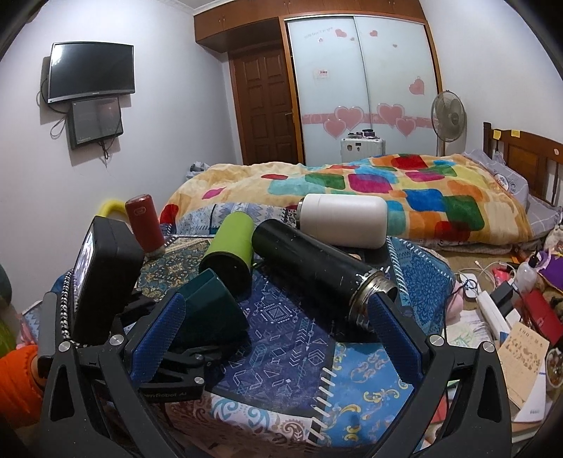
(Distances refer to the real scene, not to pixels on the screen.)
Estimate the distance that separates the spot at pixel (229, 359) and the spot at pixel (365, 387).
127 millimeters
checking depth order, the spot at pixel (335, 147) or the spot at pixel (301, 171) nearer the camera?
The spot at pixel (301, 171)
Where along the depth axis is the spot at pixel (365, 387), counting from the camera?
137 millimeters
Estimate how far the spot at pixel (433, 191) lies from the spot at pixel (301, 171) in the physical scene.
657 millimeters
Of the spot at pixel (229, 359) and the spot at pixel (300, 178), which one is farther from the camera?
The spot at pixel (300, 178)
